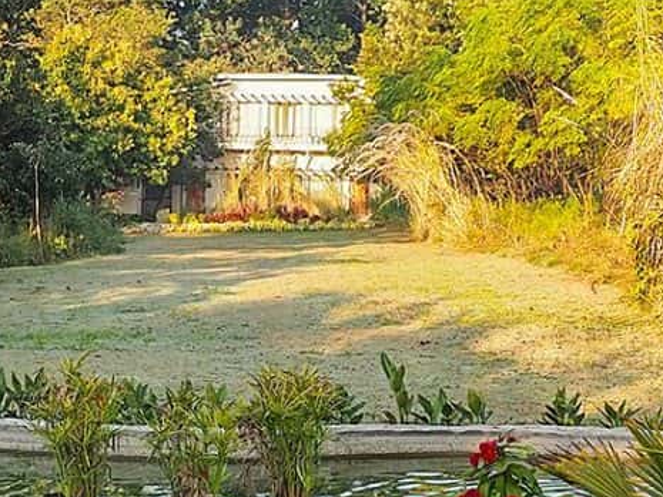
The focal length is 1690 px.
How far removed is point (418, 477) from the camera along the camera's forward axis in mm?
8620

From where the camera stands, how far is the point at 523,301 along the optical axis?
711 inches

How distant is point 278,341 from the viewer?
49.9 ft

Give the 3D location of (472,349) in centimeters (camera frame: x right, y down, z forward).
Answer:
(119, 86, 1448)

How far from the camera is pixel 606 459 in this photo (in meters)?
5.06

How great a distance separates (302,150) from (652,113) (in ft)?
87.4

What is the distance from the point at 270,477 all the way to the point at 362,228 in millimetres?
28883

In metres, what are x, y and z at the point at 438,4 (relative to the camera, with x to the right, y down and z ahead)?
(2.35, -5.39, 38.24)

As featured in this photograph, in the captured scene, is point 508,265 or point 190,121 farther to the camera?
point 190,121

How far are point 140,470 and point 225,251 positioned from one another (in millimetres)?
19712

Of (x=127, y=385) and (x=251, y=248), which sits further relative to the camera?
(x=251, y=248)

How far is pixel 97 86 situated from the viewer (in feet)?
109

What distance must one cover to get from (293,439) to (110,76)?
89.9ft

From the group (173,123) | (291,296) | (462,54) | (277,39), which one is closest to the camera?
(291,296)

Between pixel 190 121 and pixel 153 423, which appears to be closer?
pixel 153 423

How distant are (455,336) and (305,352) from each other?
5.40ft

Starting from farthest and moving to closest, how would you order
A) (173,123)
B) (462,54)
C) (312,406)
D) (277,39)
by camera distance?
(277,39)
(173,123)
(462,54)
(312,406)

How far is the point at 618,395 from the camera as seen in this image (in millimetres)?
11944

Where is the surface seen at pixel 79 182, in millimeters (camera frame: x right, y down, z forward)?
(-4174, -1093, 27899)

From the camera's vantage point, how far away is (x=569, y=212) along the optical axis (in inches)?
998

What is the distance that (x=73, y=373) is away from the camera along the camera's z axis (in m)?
7.40

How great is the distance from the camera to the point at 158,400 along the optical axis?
1039 cm

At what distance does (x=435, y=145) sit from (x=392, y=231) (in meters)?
6.55
